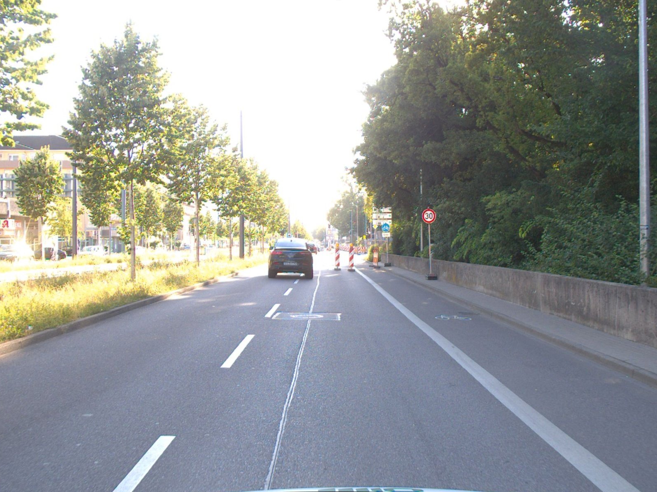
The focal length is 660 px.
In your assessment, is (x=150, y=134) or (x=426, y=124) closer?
(x=150, y=134)

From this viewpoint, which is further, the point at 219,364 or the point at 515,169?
the point at 515,169

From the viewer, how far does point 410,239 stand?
1792 inches

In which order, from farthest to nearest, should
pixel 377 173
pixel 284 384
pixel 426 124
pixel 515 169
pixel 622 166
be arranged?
pixel 377 173 > pixel 426 124 > pixel 515 169 > pixel 622 166 > pixel 284 384

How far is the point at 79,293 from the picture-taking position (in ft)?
48.6

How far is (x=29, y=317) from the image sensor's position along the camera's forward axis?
10458mm

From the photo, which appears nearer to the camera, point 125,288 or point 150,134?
point 125,288

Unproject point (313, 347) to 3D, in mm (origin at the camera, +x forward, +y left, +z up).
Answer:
(9990, 217, -1453)

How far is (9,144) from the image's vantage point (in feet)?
34.0

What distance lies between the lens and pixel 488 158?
2412 cm

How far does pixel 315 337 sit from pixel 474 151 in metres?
19.5

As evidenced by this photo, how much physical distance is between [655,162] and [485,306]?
4.92 metres

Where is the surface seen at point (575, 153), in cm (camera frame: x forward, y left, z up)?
(1558, -584, 208)

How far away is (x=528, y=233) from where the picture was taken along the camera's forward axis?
19932 millimetres

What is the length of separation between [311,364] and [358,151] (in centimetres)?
3760

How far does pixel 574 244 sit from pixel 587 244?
31.2 inches

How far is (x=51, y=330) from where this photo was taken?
10459 mm

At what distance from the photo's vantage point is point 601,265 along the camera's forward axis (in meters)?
12.3

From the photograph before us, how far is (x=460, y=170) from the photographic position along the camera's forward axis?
32599mm

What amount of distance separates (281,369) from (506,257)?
574 inches

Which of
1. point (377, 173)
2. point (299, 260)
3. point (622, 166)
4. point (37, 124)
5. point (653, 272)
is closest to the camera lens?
point (37, 124)

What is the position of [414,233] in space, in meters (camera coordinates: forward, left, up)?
(44.76, -5.84, 0.84)

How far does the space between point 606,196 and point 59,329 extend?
11.6 meters
